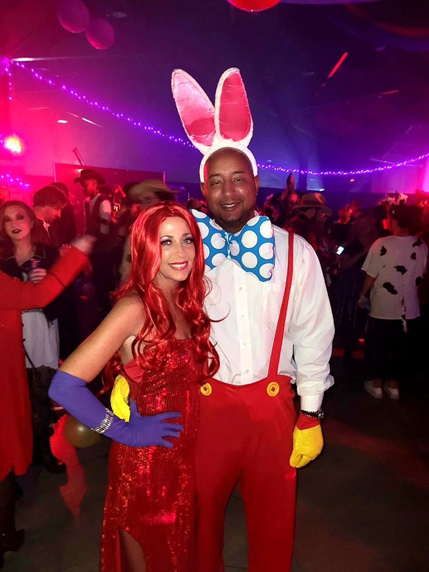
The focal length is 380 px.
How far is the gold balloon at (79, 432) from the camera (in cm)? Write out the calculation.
Edges: (66, 419), (99, 440)
Real span ≈ 27.7 cm
Span in the image = √((99 - 66)² + (440 - 419)²) = 39 px
Distance from the camera = focal length × real span / span in the image = 380 × 27.7 / 39 = 269.9 cm
